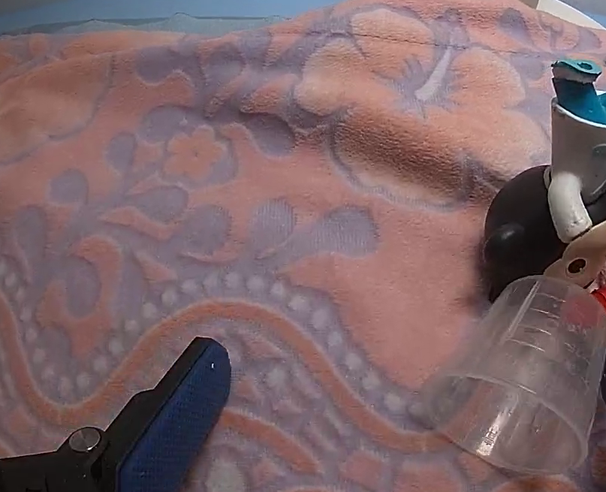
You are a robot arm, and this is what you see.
Distance from camera: which is greater, the spot at pixel (239, 433) or the spot at pixel (227, 114)? Reply in plain English.
The spot at pixel (227, 114) is the more distant one.

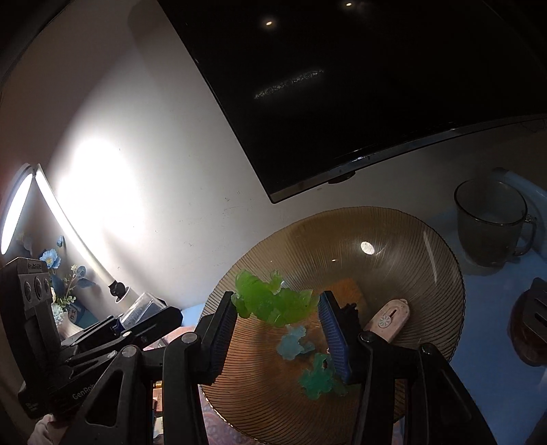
Distance from camera: which is greater, the spot at pixel (114, 224) or the spot at pixel (213, 129)? Reply in plain English.
The spot at pixel (114, 224) is the more distant one.

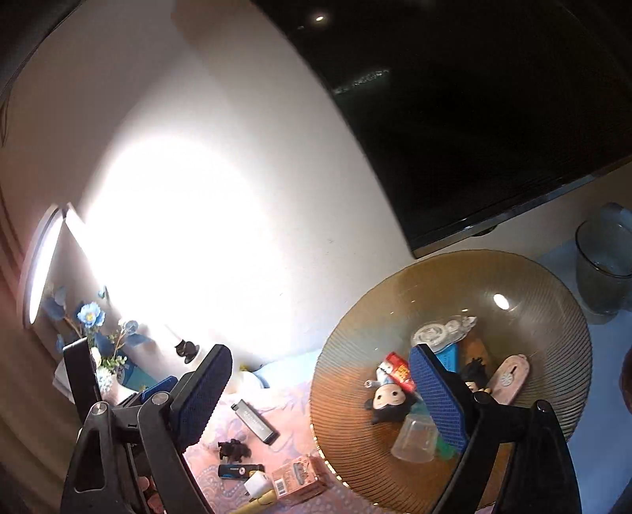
Distance from camera: which is greater, the spot at pixel (377, 80) or the spot at pixel (345, 469)? Reply in plain English.
The spot at pixel (345, 469) is the more distant one.

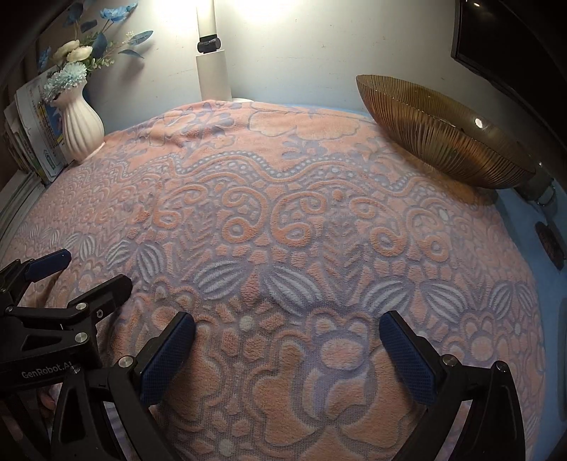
Distance from camera: which is greater, the spot at pixel (239, 306) or the spot at pixel (363, 182)? Reply in plain English.
The spot at pixel (363, 182) is the more distant one.

